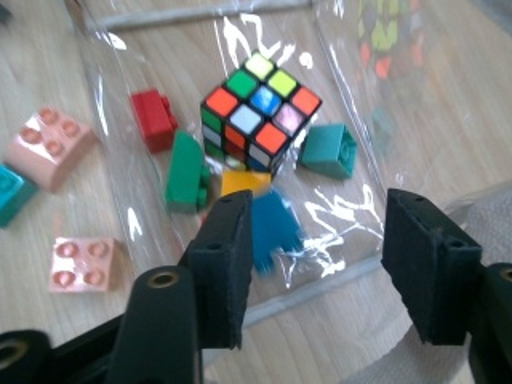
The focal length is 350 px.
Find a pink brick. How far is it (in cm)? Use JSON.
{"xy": [55, 140], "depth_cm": 21.5}
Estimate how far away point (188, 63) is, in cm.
27.4
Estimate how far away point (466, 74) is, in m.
0.342
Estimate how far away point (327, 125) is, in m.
0.261
